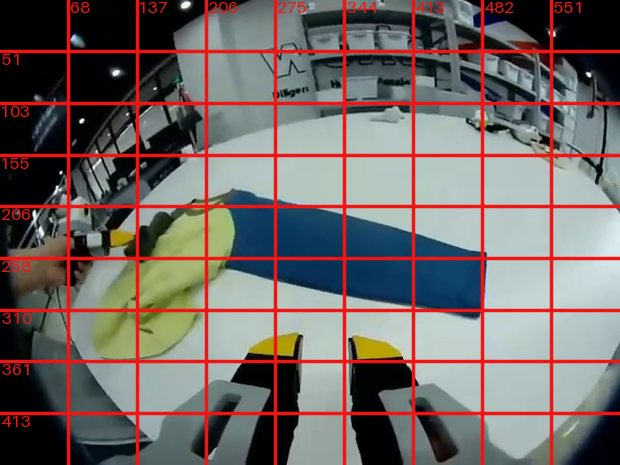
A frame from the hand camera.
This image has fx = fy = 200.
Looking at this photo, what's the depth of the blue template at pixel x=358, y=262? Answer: Around 0.218 m.
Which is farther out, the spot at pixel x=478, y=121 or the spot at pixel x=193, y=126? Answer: The farther one is the spot at pixel x=193, y=126.
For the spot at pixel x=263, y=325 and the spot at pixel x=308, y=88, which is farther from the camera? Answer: The spot at pixel x=308, y=88, it's more distant.
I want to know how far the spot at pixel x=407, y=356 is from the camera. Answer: It's 0.140 m away.
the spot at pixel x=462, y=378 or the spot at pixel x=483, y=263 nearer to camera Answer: The spot at pixel x=462, y=378 is in front.
